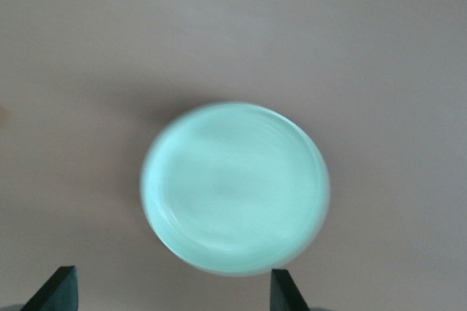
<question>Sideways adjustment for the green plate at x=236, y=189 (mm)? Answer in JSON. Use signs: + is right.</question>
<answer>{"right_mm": 55}</answer>
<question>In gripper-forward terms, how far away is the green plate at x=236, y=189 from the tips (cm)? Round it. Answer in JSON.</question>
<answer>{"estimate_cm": 21}</answer>
